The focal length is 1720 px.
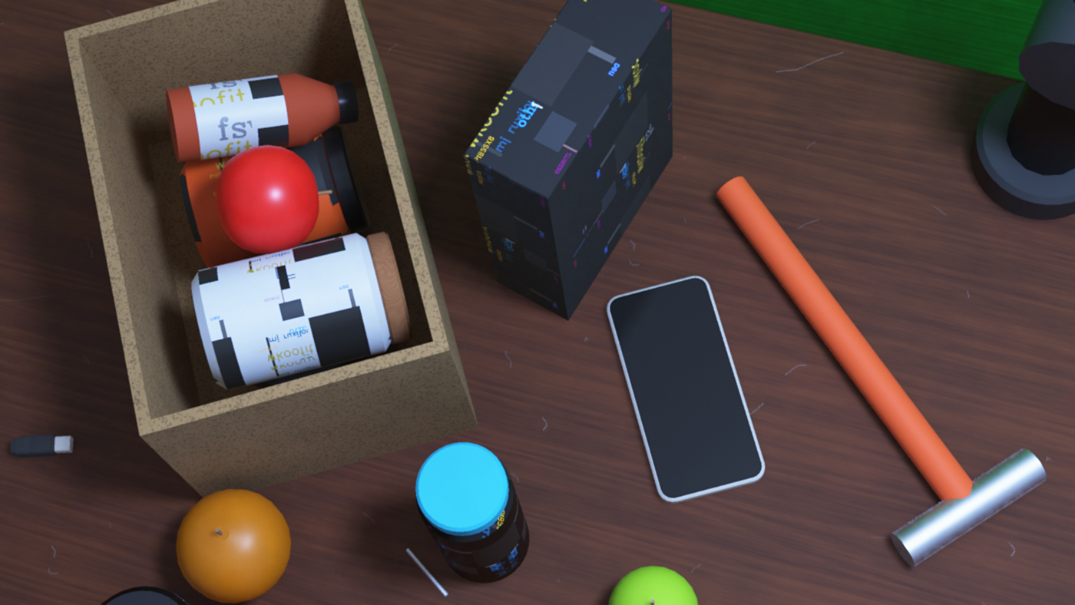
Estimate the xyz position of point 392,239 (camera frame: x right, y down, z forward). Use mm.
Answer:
(-108, -47, 1289)

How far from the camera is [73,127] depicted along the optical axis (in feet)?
4.42

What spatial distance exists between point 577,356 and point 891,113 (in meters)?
0.30

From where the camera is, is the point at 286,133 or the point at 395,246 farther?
the point at 395,246

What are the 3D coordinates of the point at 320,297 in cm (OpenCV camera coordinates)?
(-13.9, -0.3, 110.5)

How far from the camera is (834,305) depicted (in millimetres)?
1222

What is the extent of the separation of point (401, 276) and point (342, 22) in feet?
0.62

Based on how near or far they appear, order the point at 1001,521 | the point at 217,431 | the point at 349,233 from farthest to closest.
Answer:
1. the point at 349,233
2. the point at 1001,521
3. the point at 217,431

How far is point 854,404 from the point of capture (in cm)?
122.0

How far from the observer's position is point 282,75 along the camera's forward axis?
3.953 feet

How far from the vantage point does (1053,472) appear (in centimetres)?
119.2

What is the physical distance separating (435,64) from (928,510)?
50.6 centimetres

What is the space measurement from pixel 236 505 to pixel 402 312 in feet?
0.59

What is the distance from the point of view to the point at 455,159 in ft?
4.30

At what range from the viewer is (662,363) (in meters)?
1.23

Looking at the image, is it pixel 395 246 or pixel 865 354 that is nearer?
pixel 865 354

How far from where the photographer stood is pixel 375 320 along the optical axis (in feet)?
3.65

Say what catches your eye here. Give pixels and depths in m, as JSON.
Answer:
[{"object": "plug", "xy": [41, 445], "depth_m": 1.242}, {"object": "box", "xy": [575, 147], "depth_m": 1.066}]
